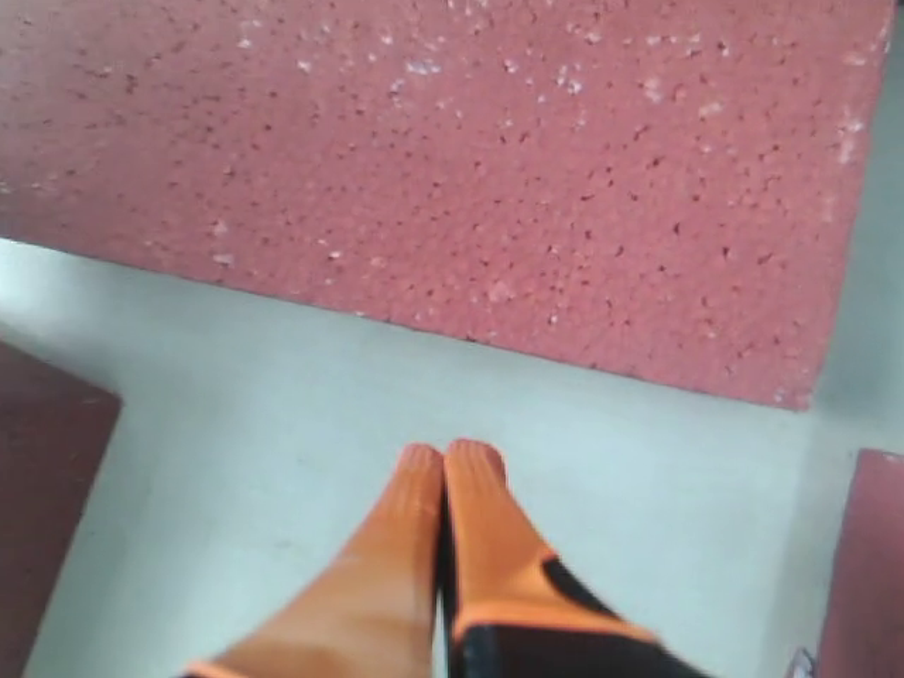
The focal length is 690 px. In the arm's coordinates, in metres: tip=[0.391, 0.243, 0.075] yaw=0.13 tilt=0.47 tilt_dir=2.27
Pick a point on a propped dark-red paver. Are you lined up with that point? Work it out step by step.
Propped dark-red paver: pixel (608, 184)
Going straight down, the gripper lands at: (523, 428)
Error right in the image ≈ 0.025 m
Error up in the image ≈ 0.063 m
Image right, in the arm's axes = (cos(yaw), sin(yaw)) = (cos(0.13), sin(0.13)) = (0.992, 0.130)
Image up, in the arm's axes = (-sin(yaw), cos(yaw)) = (-0.130, 0.992)
Move = error right * image right + error up * image up = 0.025 * (0.992, 0.130) + 0.063 * (-0.130, 0.992) = (0.017, 0.066) m
Goal = tip + move = (0.391, 0.243) + (0.017, 0.066) = (0.408, 0.309) m
Length of the move = sqrt(0.017^2 + 0.066^2) = 0.068 m
Lined up (within 0.02 m)? 0.068 >= 0.02, so no
